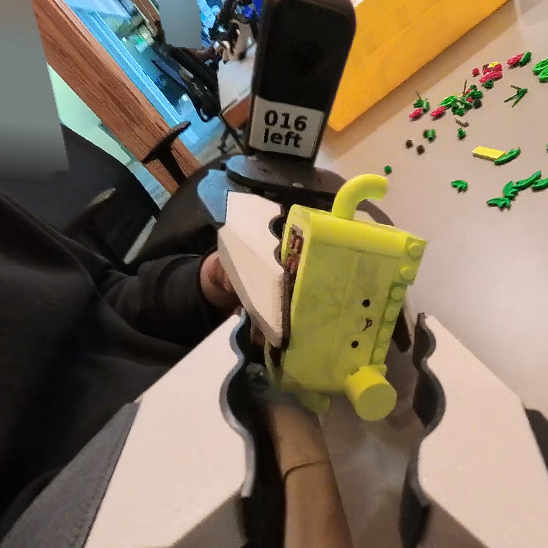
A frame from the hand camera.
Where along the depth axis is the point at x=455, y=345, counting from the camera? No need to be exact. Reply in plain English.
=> From the viewpoint of this photo, the point at x=455, y=345 is 10 cm away.
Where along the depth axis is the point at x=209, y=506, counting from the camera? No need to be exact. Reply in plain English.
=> From the viewpoint of this photo, the point at x=209, y=506 is 6 cm away.
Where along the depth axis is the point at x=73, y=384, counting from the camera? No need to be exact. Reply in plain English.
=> From the viewpoint of this photo, the point at x=73, y=384 is 26 cm away.
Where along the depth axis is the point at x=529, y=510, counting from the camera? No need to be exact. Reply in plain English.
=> From the viewpoint of this photo, the point at x=529, y=510 is 6 cm away.
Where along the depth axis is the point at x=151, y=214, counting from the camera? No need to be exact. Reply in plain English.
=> From the viewpoint of this photo, the point at x=151, y=214 is 169 cm away.
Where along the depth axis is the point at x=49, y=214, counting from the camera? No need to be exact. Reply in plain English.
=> From the viewpoint of this photo, the point at x=49, y=214 is 131 cm away.
